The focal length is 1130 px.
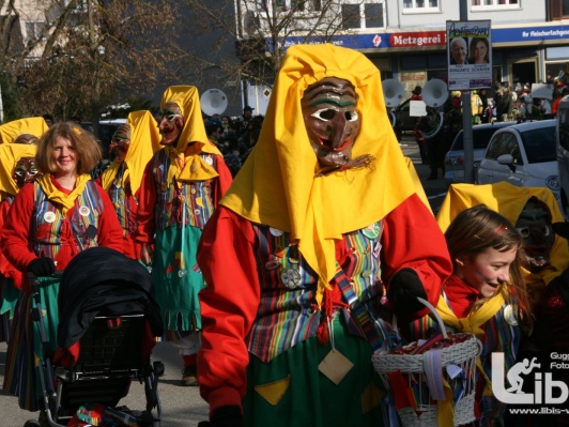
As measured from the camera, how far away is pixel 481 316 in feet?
13.6

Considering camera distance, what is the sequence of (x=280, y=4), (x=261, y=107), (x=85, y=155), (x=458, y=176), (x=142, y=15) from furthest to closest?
(x=261, y=107), (x=142, y=15), (x=280, y=4), (x=458, y=176), (x=85, y=155)

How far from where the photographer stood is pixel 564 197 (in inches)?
563

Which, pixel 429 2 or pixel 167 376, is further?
pixel 429 2

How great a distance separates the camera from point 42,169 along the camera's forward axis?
677cm

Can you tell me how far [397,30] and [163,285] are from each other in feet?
134

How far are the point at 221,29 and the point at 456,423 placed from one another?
1069 inches

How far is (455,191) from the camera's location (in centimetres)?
518

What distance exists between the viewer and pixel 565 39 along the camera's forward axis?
47.7 metres

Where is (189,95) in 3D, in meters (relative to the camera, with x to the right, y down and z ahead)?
(-0.73, -0.91, 8.74)

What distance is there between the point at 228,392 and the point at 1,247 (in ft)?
12.6

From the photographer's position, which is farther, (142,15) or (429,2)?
(429,2)

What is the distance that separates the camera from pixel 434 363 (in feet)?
10.2

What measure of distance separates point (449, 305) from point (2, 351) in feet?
22.6

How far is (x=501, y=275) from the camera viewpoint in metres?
4.28

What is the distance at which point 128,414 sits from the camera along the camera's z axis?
5200mm

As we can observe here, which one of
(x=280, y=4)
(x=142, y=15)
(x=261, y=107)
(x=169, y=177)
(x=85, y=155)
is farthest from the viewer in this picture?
(x=261, y=107)

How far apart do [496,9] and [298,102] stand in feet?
152

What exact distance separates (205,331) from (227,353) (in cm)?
12

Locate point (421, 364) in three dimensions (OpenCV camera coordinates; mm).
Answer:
(379, 416, 3109)

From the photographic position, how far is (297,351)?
11.4ft

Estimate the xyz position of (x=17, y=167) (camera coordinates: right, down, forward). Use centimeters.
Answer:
(-216, -37, 917)

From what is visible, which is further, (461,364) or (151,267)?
(151,267)
